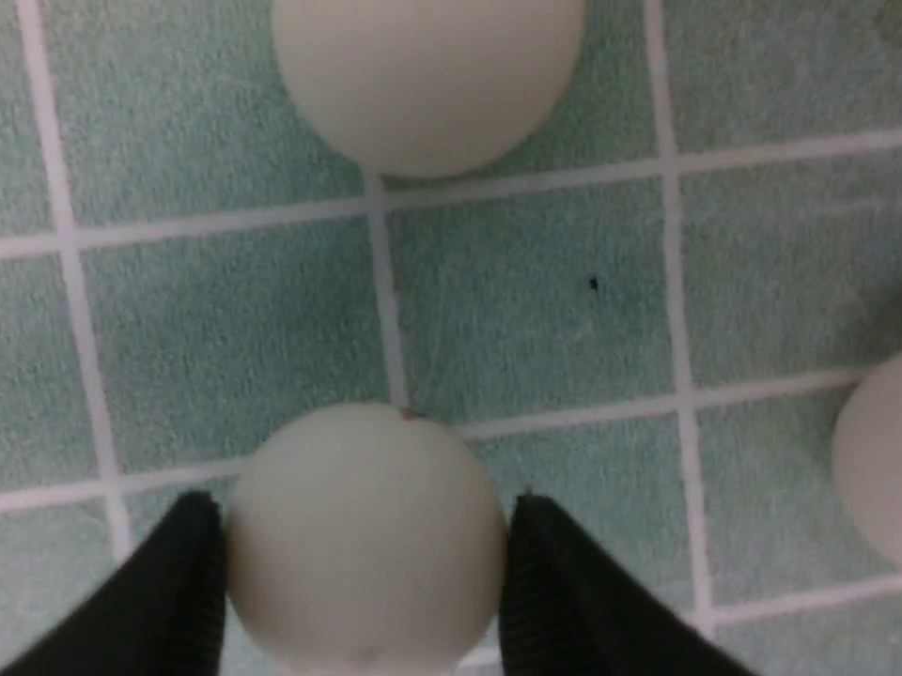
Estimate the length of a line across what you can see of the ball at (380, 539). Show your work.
Physical size ≈ 3.7 cm
Edges: (226, 536), (506, 542)
Size in pixels = √((506 − 226)² + (542 − 536)²) = 280 px
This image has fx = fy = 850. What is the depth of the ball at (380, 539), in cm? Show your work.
Depth = focal length × physical size / size in pixels = 850 × 3.7 / 280 = 11.2 cm
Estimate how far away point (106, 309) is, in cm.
13.5
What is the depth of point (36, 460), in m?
0.137
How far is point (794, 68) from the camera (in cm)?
14.3
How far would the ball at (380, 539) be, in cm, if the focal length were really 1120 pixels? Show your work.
Depth = focal length × physical size / size in pixels = 1120 × 3.7 / 280 = 14.8 cm
